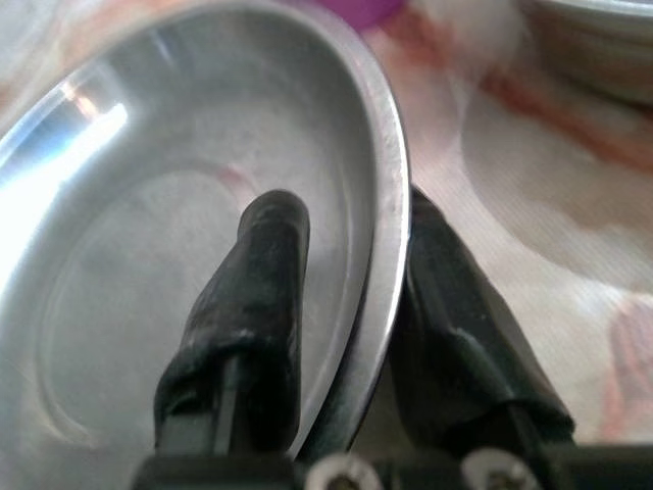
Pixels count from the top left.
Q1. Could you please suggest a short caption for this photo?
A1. Gripper holding a metal dish's rim

Q2. Tell me how far into the scene the plate seen at x=134, y=256 sits, measured from the camera. Give it in m. Roughly is fine. Answer in JSON.
A2. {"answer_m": 0.15}

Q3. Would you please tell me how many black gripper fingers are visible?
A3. There are two black gripper fingers visible.

Q4. So is the spot at x=9, y=319 further from the camera than 0.12 meters, would you say? Answer in JSON.
A4. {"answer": true}

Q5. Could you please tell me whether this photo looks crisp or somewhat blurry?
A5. Somewhat blurry

